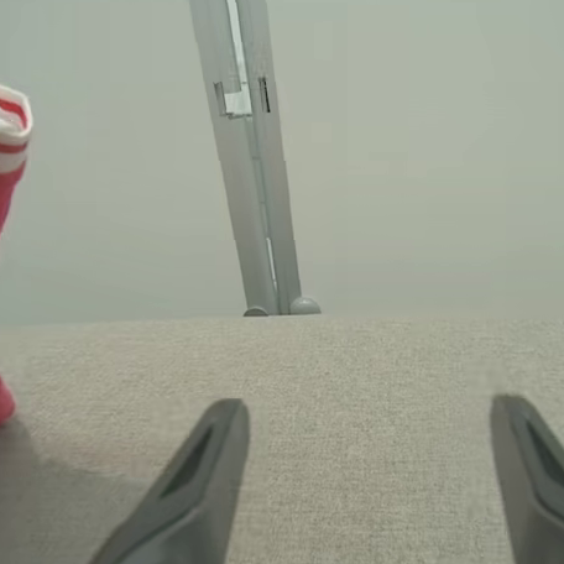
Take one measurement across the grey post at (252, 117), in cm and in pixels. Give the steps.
Real size ≈ 7.0 cm
Edges: (211, 124), (278, 113)
Size in the image = √((278 - 211)² + (124 - 113)²) = 68 px
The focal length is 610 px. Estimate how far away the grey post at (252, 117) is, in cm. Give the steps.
Distance from the camera = focal length × real size / size in the image = 610 × 7.0 / 68 = 62.8 cm
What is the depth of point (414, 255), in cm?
69.2
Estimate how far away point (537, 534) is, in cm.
8.7
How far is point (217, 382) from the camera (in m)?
0.361
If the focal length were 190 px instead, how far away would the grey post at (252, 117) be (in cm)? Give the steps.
Distance from the camera = focal length × real size / size in the image = 190 × 7.0 / 68 = 19.6 cm
